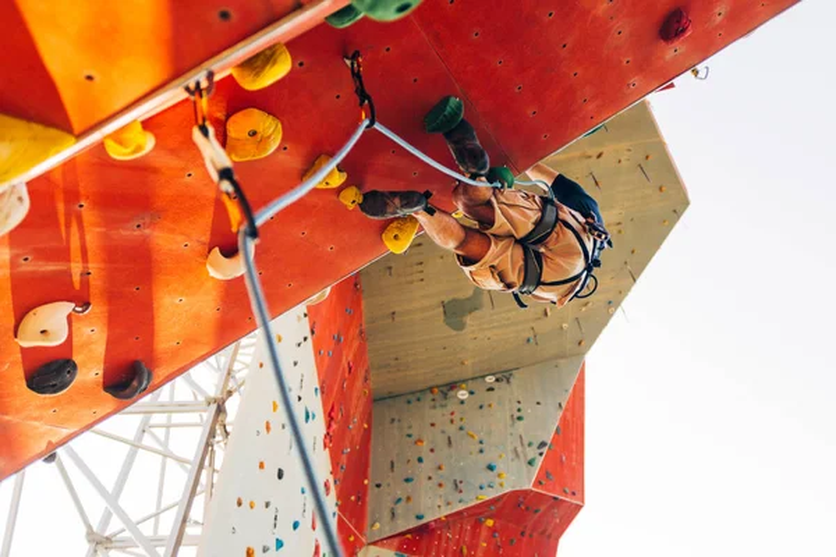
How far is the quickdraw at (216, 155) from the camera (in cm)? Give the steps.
Edges: (206, 71), (253, 241)
Actual span ~ 27.4 cm
Apparent span = sqrt((253 - 206)**2 + (241 - 71)**2) = 176 px
Focal length ~ 620 px
Distance from the camera = focal length * actual span / apparent span = 620 * 27.4 / 176 = 96.5 cm
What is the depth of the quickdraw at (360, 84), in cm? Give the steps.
Edges: (351, 52), (372, 127)
Actual span ~ 20.5 cm
Apparent span = sqrt((372 - 351)**2 + (127 - 52)**2) = 78 px
Distance from the camera = focal length * actual span / apparent span = 620 * 20.5 / 78 = 162.9 cm
